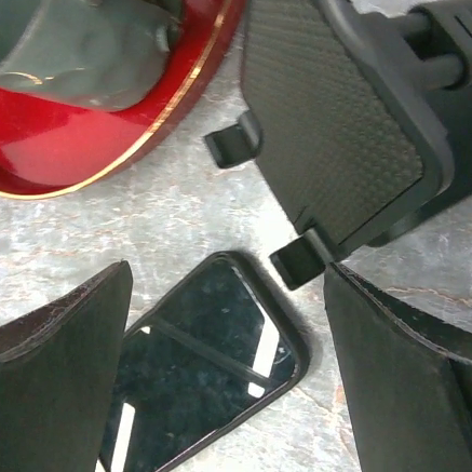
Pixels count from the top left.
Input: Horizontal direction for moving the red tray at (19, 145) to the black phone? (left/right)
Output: Right.
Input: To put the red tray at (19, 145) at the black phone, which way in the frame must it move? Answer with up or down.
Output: Down.
